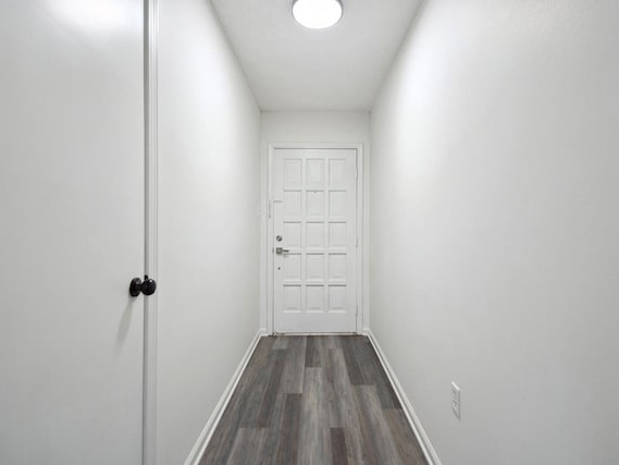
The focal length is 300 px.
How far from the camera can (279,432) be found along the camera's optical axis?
1.66 m

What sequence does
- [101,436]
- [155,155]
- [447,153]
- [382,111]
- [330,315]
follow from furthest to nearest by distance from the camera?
1. [330,315]
2. [382,111]
3. [447,153]
4. [155,155]
5. [101,436]

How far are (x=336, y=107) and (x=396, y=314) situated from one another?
7.05 feet

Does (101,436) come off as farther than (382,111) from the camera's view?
No

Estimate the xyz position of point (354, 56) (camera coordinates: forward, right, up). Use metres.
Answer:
(2.18, 0.33, 1.31)

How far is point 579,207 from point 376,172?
2.26m

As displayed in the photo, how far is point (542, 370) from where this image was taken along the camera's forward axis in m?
0.75

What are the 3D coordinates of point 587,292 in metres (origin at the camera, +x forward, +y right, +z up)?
(0.63, 0.59, -0.13)

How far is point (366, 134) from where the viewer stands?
3.21 meters

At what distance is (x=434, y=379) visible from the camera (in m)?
1.45

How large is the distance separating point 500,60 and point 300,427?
6.39 ft

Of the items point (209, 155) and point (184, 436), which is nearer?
point (184, 436)

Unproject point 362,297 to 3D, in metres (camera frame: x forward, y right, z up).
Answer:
(3.22, 0.58, -0.71)

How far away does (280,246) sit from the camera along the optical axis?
321cm

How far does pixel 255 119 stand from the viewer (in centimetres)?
292

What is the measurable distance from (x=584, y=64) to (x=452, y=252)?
2.58ft

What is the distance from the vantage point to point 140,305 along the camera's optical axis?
999 millimetres

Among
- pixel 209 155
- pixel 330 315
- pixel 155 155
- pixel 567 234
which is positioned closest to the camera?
pixel 567 234

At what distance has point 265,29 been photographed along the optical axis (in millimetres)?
1895

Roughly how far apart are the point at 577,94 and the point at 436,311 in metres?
1.04

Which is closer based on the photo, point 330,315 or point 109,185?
point 109,185

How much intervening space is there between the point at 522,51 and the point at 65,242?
1.28 metres

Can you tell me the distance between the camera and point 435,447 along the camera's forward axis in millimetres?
1420
